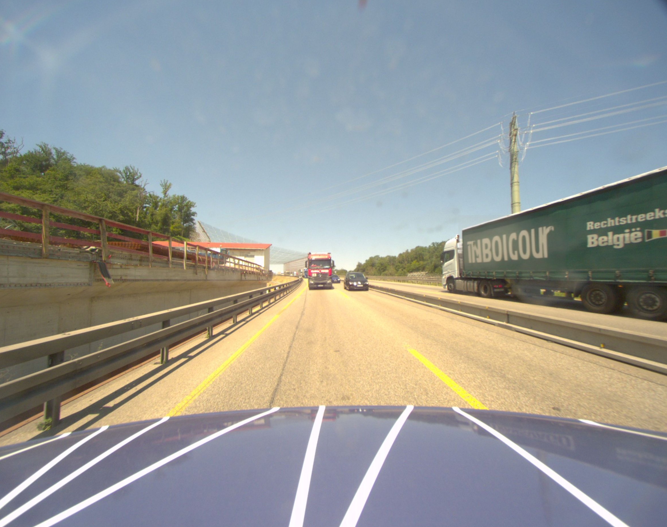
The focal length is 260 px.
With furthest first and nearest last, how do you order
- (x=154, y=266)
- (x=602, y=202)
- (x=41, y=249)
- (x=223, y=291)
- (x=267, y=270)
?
(x=267, y=270) > (x=223, y=291) > (x=154, y=266) > (x=602, y=202) > (x=41, y=249)

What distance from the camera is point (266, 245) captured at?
2158 inches

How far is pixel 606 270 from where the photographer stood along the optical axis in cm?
847

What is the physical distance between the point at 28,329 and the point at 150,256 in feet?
16.6

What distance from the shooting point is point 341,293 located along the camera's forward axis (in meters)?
21.6

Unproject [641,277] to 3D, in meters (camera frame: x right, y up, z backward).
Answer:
(8.52, -0.42, -7.61)

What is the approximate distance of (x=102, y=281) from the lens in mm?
8813

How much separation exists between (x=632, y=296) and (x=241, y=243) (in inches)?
2236

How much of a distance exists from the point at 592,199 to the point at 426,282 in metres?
25.5

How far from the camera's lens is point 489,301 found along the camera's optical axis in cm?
1398

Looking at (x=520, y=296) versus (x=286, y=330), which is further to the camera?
(x=520, y=296)

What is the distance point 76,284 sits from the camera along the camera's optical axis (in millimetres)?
8192

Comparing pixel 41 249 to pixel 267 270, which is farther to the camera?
pixel 267 270

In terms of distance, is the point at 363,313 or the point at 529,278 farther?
the point at 529,278

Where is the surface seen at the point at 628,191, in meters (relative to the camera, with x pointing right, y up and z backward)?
(8.42, 2.04, -7.95)

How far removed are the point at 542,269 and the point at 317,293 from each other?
49.2ft

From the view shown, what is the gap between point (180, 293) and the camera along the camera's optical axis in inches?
673

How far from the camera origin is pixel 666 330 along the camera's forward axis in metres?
6.94

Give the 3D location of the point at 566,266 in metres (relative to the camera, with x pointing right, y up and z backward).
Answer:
(8.38, -0.15, -9.79)

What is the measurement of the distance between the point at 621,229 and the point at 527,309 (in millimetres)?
4046

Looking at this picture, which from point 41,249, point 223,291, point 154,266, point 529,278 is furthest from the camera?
point 223,291

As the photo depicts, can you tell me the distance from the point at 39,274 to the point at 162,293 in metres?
8.25

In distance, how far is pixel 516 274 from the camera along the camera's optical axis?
12.2 metres
